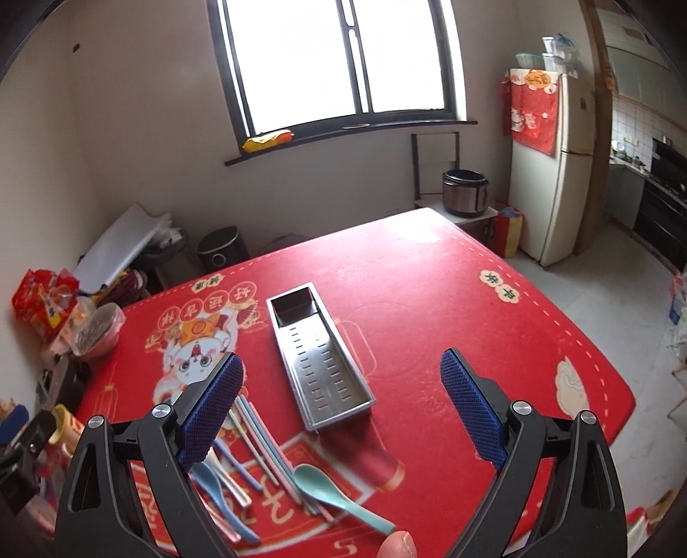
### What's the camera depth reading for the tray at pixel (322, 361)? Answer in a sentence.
It's roughly 42 centimeters from the lens.

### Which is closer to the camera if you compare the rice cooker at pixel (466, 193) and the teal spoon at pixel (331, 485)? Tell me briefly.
The teal spoon, it seems.

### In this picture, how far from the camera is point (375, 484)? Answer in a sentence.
That's 26 centimeters.

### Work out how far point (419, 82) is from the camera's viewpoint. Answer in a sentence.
Its depth is about 127 centimeters.

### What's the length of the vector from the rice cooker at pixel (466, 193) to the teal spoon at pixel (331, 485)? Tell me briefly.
Just about 137 centimeters.

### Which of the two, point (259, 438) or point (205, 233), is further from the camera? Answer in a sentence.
The more distant is point (205, 233).

